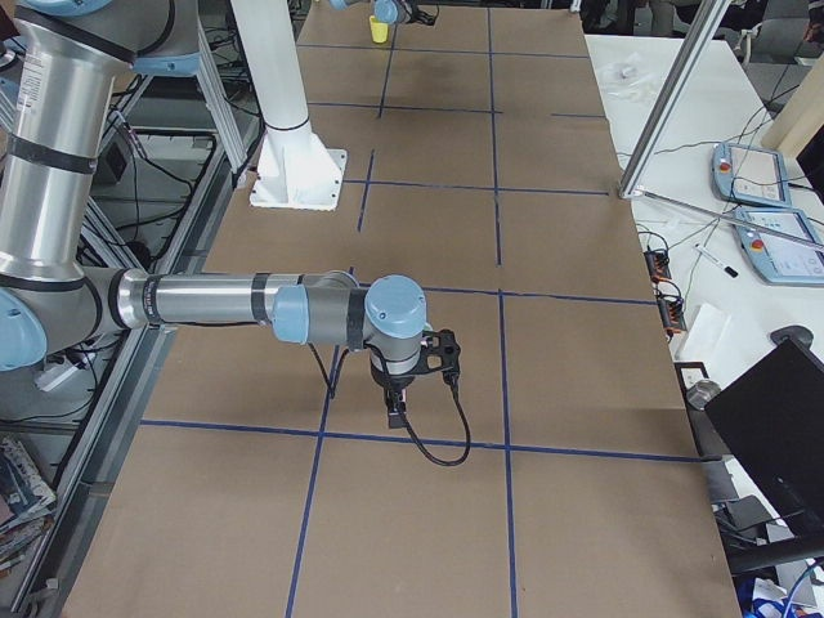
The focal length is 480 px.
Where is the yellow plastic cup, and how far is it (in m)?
(379, 30), 1.913 m
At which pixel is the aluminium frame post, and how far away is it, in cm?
(706, 22), 101.5 cm
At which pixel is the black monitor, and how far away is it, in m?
(773, 413), 0.821 m
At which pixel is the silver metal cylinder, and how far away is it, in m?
(698, 395), 1.082 m
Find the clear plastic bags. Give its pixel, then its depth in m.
(626, 81), 1.954 m
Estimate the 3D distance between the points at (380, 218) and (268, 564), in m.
0.913
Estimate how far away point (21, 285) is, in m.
0.562
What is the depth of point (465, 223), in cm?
138.8
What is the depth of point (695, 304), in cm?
133.8
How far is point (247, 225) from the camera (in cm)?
137.7
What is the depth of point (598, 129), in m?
1.640
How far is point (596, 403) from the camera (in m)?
1.067
